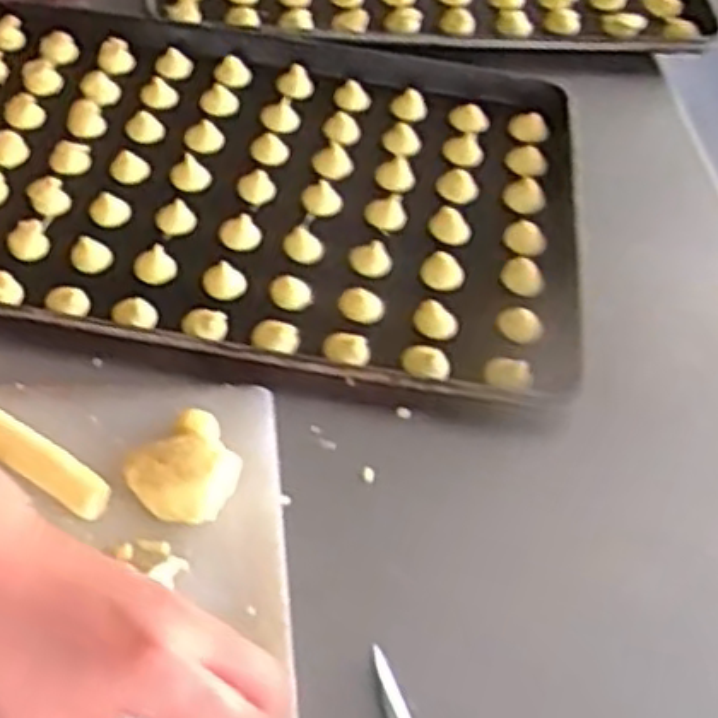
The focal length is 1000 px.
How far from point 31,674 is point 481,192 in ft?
2.199

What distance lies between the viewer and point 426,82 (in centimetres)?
101.7

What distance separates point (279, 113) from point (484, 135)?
197 millimetres

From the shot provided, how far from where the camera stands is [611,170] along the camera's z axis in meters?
1.139

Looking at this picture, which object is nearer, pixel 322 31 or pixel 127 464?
pixel 127 464

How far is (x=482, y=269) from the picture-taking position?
878mm

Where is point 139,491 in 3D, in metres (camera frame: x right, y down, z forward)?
(-0.145, 0.088, 0.645)

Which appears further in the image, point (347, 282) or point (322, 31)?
point (322, 31)

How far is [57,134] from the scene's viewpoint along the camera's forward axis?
916 mm

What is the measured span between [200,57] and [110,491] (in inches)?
20.59

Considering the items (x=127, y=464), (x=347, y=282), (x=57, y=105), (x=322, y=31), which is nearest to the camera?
(x=127, y=464)

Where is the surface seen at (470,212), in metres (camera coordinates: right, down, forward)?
(0.096, -0.130, 0.921)

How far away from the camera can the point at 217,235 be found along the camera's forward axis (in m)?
0.845

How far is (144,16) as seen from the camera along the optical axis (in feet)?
3.364

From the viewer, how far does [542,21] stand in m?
1.168

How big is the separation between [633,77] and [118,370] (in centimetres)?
66.8

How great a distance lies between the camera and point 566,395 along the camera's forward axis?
77.4 cm

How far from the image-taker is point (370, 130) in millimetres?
976

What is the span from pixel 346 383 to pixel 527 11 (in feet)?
1.960

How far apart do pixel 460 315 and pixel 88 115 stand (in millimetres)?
399

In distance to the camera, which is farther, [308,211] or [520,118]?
[520,118]

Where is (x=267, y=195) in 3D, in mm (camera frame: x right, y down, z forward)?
(-82, -145, 887)

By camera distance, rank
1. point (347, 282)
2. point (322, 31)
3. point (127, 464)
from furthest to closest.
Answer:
point (322, 31) > point (347, 282) > point (127, 464)
